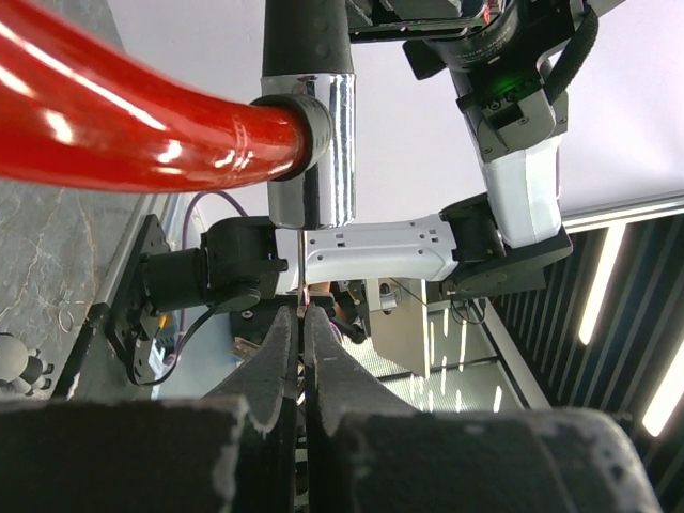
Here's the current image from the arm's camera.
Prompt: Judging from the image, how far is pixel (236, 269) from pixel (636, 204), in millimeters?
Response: 807 mm.

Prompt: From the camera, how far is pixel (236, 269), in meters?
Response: 0.437 m.

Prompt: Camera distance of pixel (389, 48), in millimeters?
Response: 662 mm.

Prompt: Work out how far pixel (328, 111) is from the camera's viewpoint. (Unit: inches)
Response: 4.5 in.

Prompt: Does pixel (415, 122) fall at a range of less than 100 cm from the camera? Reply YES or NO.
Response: YES.

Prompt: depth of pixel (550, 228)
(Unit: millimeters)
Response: 457 mm.

